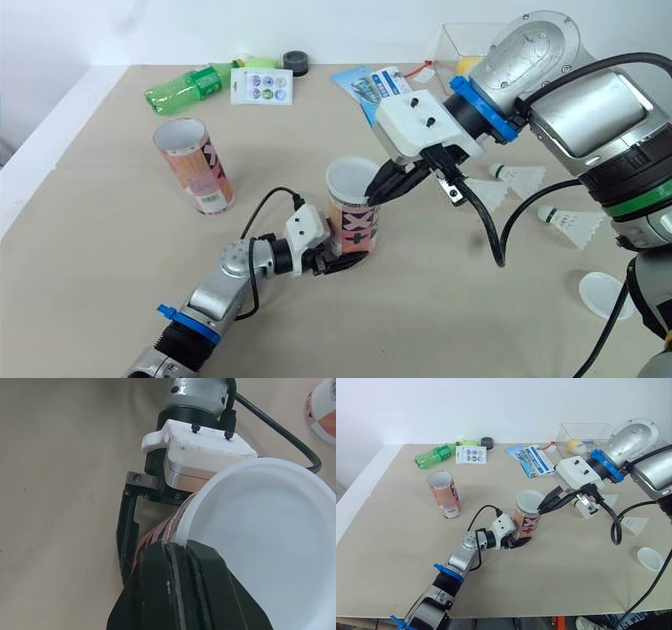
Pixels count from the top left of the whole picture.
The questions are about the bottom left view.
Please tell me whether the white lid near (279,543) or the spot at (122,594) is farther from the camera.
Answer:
the white lid near (279,543)
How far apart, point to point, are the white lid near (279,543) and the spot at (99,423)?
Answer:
0.195 m
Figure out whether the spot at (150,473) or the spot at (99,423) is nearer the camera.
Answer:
the spot at (150,473)
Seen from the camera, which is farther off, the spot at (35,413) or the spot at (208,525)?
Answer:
the spot at (35,413)
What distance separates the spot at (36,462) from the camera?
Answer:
0.241 m
